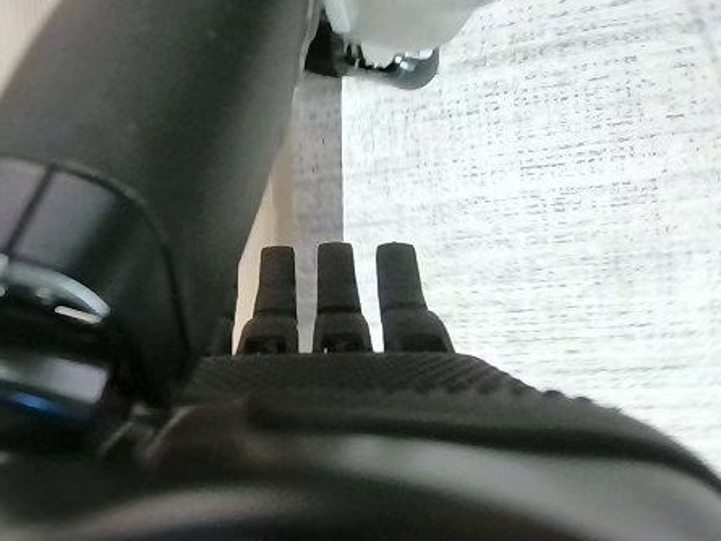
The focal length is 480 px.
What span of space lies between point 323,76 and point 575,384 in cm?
48.4

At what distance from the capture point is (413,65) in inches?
21.88

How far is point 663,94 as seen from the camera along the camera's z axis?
1.917 ft

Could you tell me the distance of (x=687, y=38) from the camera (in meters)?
0.570

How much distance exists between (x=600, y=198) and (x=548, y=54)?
6.74 inches

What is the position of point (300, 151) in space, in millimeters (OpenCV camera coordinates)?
(-75, -152, 611)

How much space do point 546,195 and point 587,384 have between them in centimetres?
23.7

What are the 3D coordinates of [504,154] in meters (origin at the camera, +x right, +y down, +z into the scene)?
(0.163, -0.136, 0.605)

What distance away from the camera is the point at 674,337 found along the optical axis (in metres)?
0.650

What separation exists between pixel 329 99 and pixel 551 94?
245mm

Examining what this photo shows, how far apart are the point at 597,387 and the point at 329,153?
42.9 centimetres

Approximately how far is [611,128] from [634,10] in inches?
4.83

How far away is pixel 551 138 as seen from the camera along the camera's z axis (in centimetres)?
59.9

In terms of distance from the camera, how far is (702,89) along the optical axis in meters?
0.582

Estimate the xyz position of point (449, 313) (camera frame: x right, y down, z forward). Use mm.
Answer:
(108, 52, 656)

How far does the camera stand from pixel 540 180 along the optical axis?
611 mm

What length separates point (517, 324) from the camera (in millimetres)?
655

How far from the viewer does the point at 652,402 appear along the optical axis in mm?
672
